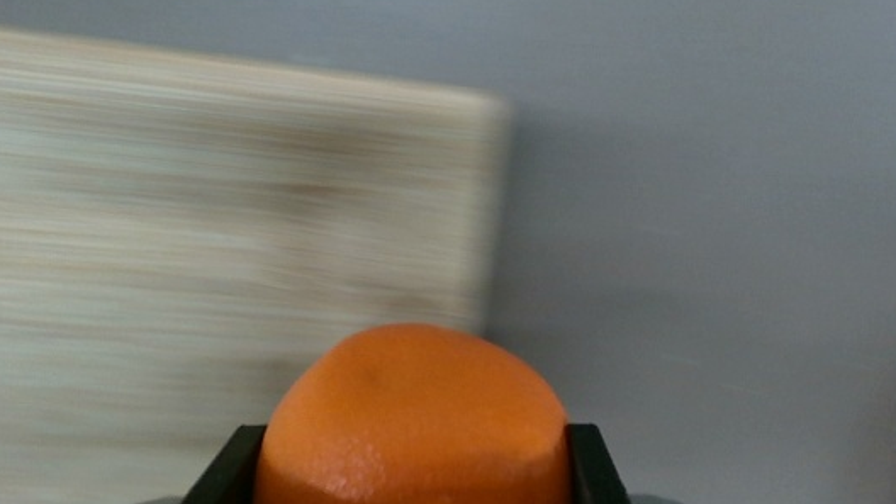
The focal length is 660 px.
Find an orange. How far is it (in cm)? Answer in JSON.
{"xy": [413, 467], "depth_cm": 12.1}
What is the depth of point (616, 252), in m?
0.24
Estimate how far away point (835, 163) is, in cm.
24.2
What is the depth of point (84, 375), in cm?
20.3
